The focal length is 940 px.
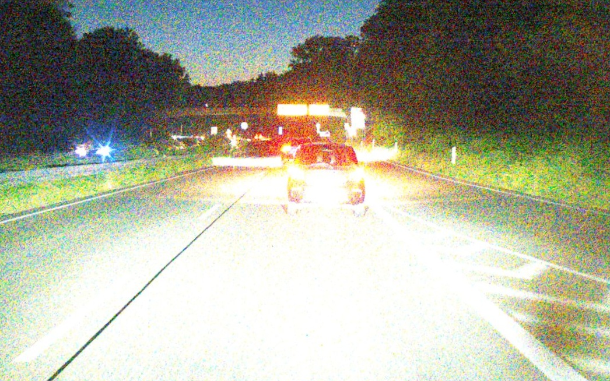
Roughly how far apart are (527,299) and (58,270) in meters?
5.38

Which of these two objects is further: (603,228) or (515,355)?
(603,228)

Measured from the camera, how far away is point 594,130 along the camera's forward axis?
3299cm

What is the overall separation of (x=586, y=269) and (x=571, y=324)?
3754mm

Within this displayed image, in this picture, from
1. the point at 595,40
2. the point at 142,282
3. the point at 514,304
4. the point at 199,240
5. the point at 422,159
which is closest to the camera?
the point at 514,304

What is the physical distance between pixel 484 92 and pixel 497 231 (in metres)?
31.1

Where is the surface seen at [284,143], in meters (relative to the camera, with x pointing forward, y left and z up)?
(48.35, 1.05, 2.34)

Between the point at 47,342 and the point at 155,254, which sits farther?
the point at 155,254

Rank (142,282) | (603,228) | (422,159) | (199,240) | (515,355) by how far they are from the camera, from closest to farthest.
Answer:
(515,355) → (142,282) → (199,240) → (603,228) → (422,159)

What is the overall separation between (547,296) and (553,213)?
11.3 meters

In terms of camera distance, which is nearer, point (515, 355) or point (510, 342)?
point (515, 355)

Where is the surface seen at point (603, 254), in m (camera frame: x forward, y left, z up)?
(13.51, -4.27, -0.87)

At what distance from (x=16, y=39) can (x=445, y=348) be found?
76.0 m

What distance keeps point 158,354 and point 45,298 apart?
2.70 metres

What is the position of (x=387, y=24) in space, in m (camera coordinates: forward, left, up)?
(77.55, -6.87, 13.19)

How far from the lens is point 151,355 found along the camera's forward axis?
684cm

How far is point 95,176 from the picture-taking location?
28602 millimetres

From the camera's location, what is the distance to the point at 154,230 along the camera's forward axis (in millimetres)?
15971

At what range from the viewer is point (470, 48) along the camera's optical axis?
46.3m

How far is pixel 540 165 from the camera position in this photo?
30773mm

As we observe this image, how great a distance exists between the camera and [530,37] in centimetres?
3068

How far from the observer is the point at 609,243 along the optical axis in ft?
48.9

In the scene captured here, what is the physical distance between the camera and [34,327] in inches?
307
